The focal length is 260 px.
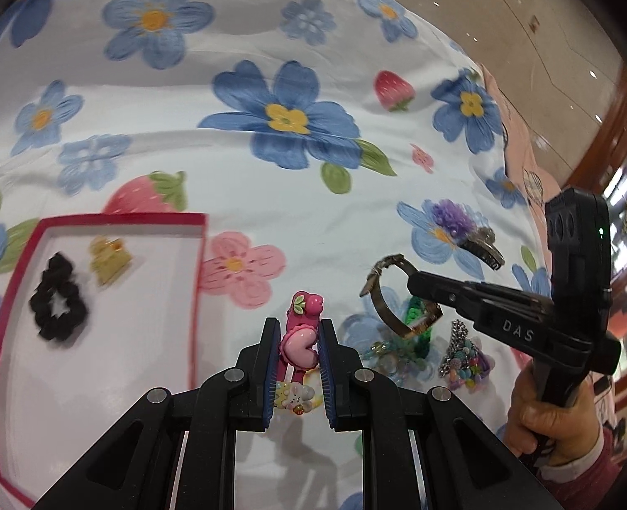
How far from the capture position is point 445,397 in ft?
0.212

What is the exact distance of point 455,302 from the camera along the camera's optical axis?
6.14 inches

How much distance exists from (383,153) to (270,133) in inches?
8.51

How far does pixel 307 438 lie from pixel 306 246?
177mm

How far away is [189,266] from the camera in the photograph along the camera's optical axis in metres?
0.209

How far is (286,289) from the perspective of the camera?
0.223 m

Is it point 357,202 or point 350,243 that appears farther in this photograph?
point 357,202

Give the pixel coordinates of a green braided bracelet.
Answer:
(417, 313)

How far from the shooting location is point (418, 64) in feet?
1.495

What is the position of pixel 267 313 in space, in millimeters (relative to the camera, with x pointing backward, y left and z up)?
(-205, 37, -48)

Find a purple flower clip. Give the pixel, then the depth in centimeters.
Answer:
(452,216), 37.0 centimeters

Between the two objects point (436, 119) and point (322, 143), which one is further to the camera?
point (436, 119)

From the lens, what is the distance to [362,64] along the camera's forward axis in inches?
16.75

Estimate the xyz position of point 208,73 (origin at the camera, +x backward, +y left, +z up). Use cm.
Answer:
(-31.1, 16.4, 29.6)

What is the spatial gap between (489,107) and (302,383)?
0.787 metres

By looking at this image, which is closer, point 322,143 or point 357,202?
point 357,202

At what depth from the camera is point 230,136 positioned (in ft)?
1.000

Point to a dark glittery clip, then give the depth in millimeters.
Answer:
(484, 248), 357 millimeters

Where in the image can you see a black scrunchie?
(57, 297)

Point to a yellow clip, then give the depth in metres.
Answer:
[110,260], 0.168 metres

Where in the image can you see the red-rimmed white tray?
[161, 307]

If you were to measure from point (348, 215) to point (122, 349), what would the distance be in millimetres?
273

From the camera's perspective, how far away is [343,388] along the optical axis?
75 millimetres
